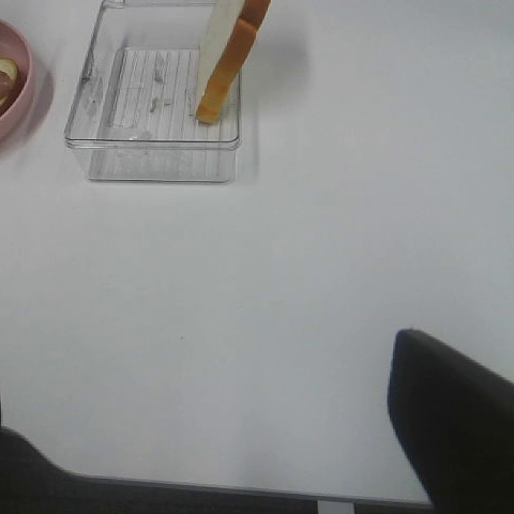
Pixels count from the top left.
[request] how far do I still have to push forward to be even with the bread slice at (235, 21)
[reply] about 312 millimeters
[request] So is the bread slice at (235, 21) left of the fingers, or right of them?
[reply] right
